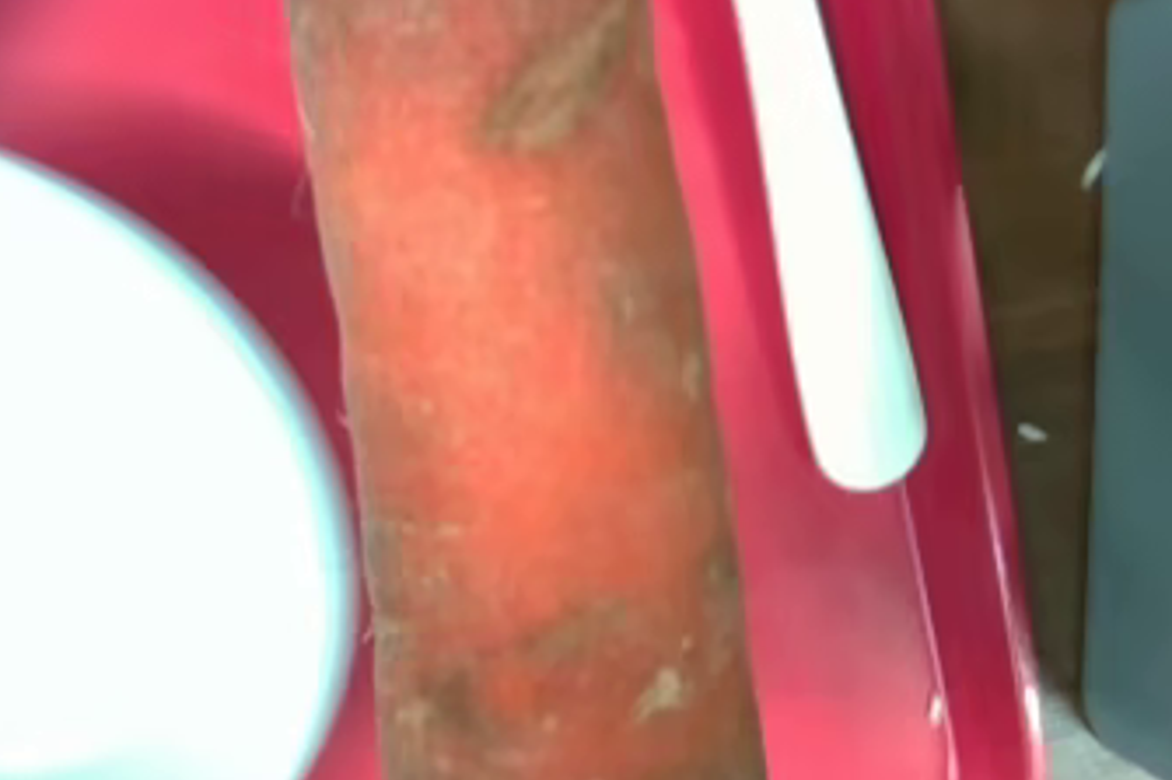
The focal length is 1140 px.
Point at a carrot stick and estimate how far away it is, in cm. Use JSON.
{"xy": [568, 715], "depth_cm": 7.6}
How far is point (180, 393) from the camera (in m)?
0.186
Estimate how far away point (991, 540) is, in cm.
21.8
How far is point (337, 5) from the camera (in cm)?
7.4
